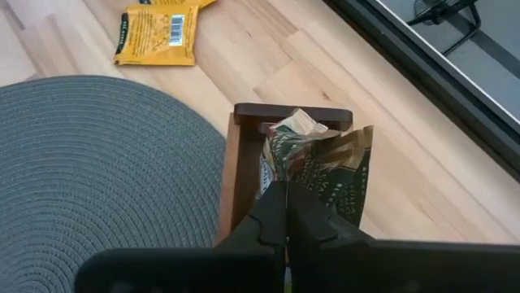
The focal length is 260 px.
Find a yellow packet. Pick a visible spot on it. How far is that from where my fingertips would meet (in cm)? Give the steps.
Where the fingertips would meet: at (283, 192), depth ≈ 10.9 cm
Yellow packet: at (158, 25), depth ≈ 23.9 cm
Ahead = object depth − fingertip depth = 23.9 − 10.9 = 13.0 cm
Right of the fingertips ≈ -10.2 cm
Down from the fingertips ≈ -13.0 cm
Distance = √(ahead² + right² + down²) = √(13.0² + (-10.2)² + (-13.0)²) = 21.0 cm
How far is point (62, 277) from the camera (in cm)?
19.4
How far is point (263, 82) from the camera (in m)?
0.229
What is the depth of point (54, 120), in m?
0.226
